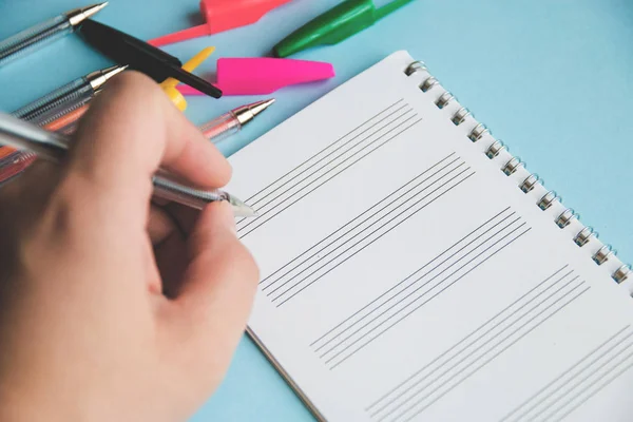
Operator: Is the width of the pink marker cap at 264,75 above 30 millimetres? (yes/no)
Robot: No
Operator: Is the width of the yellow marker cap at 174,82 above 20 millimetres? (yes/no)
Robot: No
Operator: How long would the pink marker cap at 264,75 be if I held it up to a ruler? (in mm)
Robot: 56 millimetres
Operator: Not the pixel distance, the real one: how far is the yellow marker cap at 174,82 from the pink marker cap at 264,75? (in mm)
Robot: 32 millimetres
